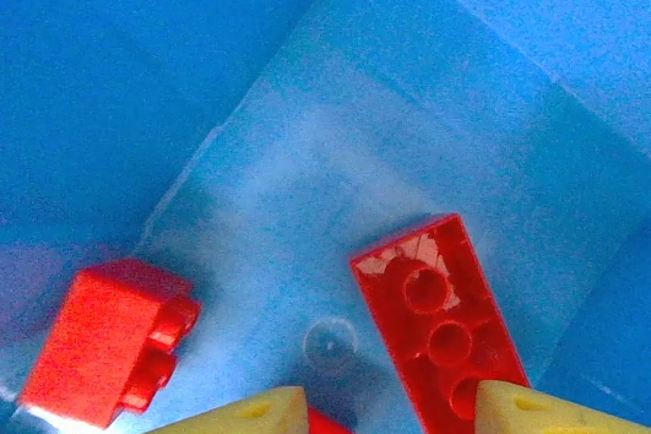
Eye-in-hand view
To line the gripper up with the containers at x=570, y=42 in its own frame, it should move 50 millimetres to the right and 62 millimetres up.
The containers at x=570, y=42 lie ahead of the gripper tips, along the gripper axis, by 71 millimetres.
